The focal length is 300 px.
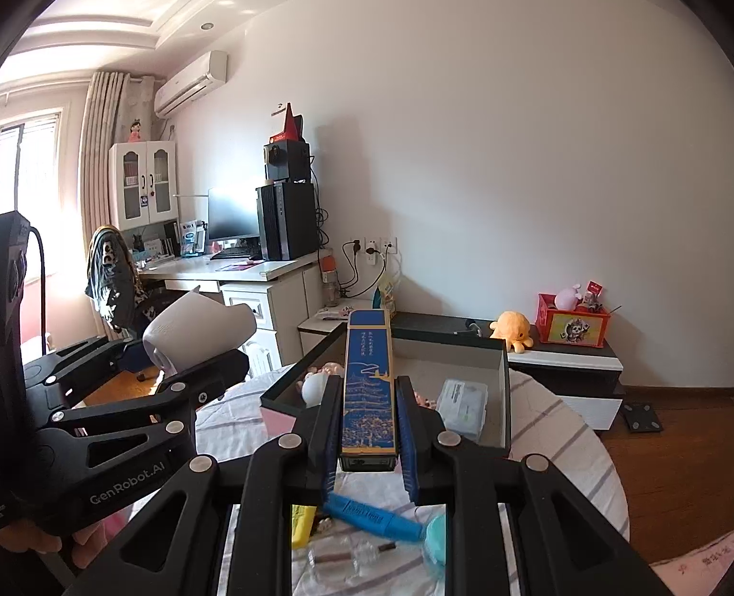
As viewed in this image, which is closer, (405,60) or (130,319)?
(405,60)

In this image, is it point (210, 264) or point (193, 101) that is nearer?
point (210, 264)

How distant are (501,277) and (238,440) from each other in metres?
1.338

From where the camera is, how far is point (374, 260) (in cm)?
153.4

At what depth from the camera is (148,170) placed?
1.724 meters

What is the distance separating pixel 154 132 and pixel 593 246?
3440 mm

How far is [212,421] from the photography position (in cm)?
34.4

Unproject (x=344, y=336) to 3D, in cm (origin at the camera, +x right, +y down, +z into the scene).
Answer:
(-4.0, 6.9, 51.9)

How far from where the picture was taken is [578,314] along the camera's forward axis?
40.65 inches

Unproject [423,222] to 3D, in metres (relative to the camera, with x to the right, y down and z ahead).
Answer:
(0.276, -0.375, 1.405)

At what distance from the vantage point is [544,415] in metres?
0.319

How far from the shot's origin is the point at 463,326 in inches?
52.59

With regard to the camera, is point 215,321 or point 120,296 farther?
point 120,296

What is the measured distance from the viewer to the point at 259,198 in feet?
4.213

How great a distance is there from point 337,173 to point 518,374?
139.2cm

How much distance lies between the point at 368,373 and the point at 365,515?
19.7cm

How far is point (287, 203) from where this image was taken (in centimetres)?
128.5
